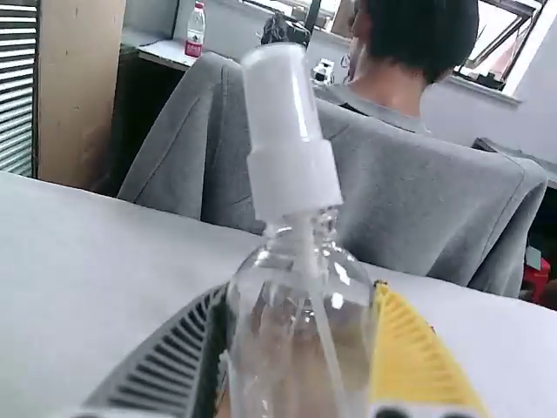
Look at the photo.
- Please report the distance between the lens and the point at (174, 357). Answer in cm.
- About 9.0 centimeters.
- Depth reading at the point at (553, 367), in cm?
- About 41.9 centimeters.
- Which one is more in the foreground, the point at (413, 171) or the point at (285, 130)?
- The point at (285, 130).
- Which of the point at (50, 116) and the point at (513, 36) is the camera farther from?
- The point at (513, 36).
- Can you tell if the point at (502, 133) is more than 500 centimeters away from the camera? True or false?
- False.
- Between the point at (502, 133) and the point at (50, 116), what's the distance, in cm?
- About 242.9 centimeters.
